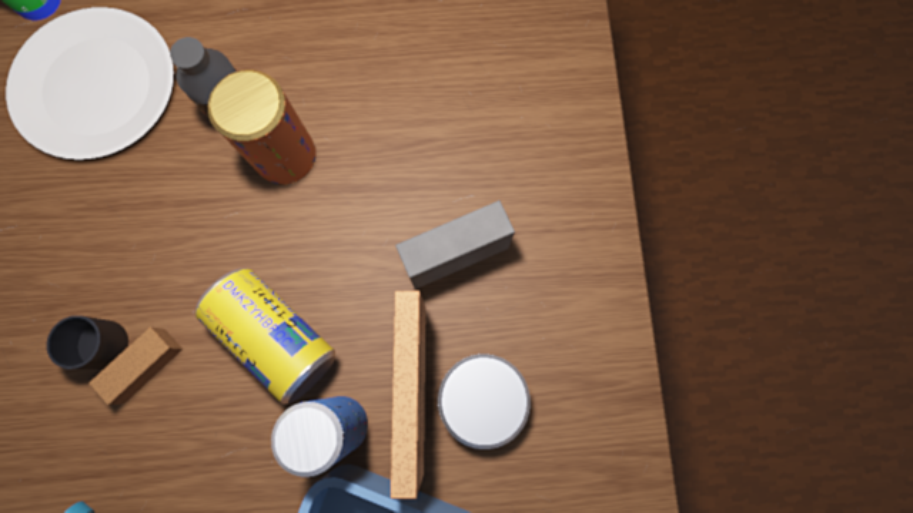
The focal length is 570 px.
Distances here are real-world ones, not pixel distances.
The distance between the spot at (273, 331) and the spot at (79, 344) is 8.5 inches.
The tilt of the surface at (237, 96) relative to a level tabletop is 0°.
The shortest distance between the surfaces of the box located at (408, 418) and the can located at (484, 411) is 0.6 inches.
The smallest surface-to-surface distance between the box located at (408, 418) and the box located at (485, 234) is 0.7 inches.
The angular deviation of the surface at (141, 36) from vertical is 69°.
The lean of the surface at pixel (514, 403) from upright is 90°.
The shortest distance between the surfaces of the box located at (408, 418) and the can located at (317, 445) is 1.3 inches.
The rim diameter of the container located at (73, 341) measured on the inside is 1.7 inches.
